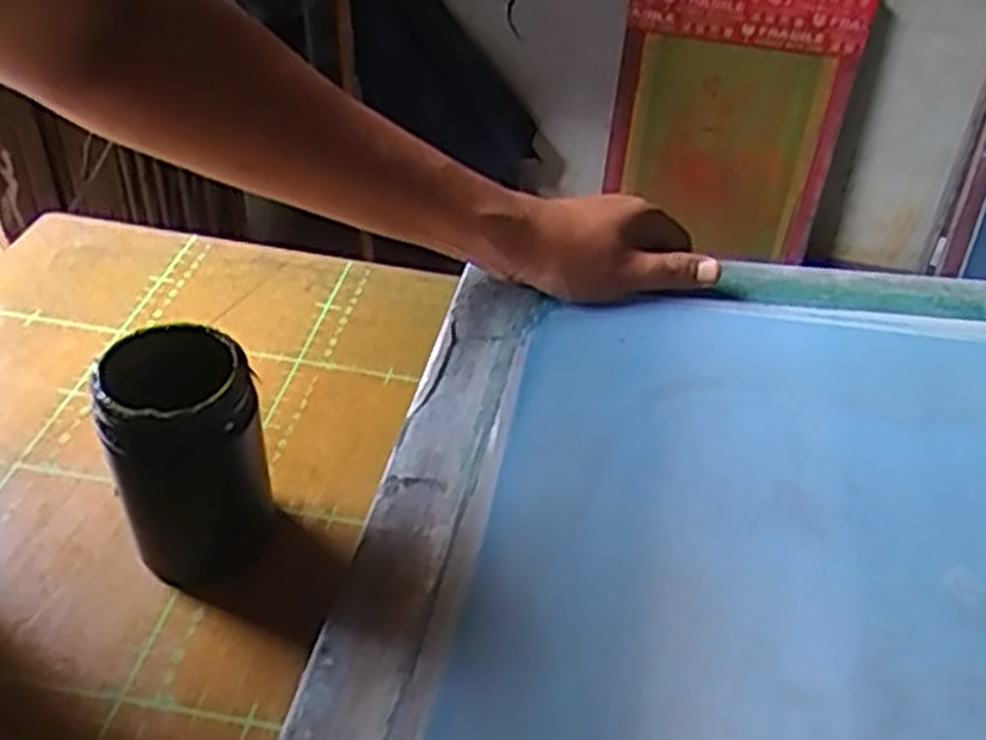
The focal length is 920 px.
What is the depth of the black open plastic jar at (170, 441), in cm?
37.5
